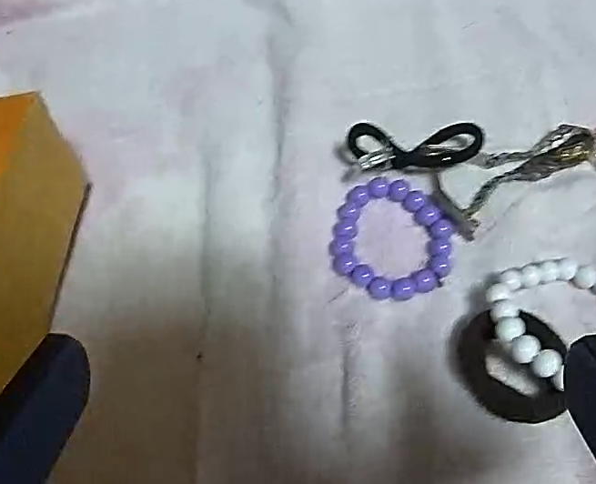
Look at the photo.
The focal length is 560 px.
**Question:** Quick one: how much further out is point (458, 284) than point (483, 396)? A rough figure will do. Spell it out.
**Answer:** Three centimetres

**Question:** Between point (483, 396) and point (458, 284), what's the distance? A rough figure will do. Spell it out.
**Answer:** Five centimetres

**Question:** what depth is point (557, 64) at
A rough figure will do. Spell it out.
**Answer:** Thirty-one centimetres

